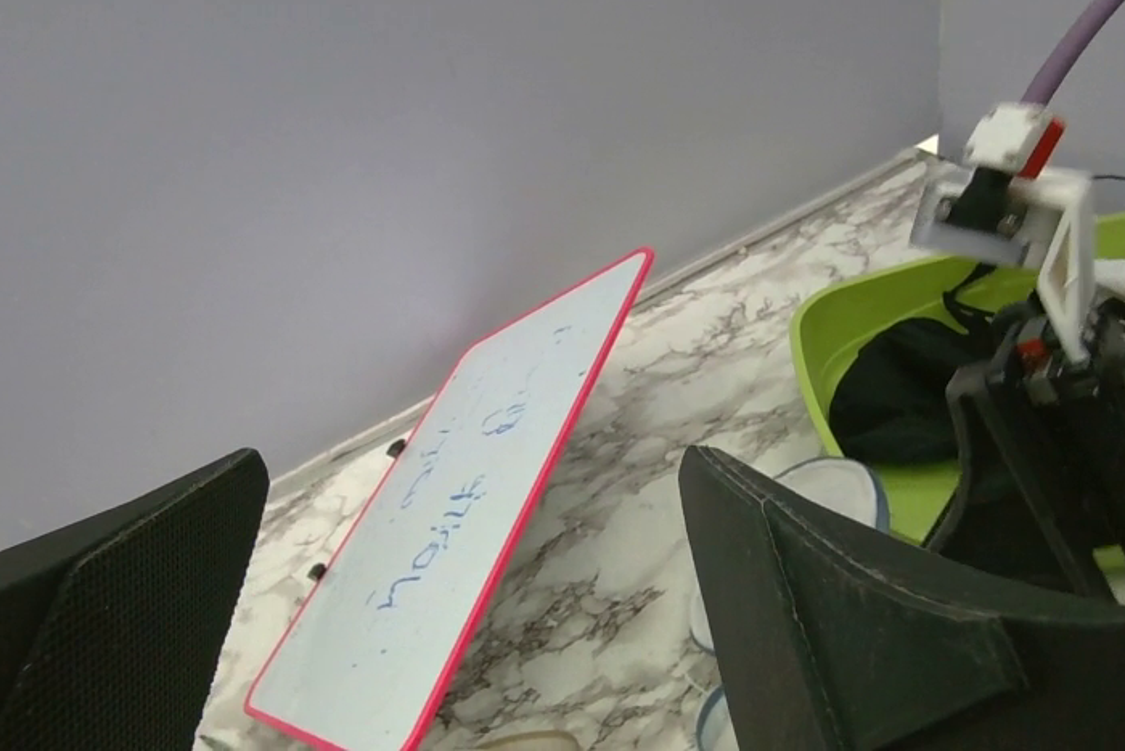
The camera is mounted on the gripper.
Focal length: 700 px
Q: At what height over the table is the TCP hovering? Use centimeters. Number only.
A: 39.3
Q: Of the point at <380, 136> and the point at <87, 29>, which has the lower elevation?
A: point at <380, 136>
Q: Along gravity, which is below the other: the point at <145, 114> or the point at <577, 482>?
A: point at <577, 482>
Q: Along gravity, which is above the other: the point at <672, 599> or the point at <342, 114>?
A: point at <342, 114>
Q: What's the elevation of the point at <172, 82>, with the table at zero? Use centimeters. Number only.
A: 40.7
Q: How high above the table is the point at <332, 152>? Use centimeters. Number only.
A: 29.9
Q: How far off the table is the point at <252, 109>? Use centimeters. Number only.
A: 36.2
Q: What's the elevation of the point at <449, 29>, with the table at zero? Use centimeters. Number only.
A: 34.9
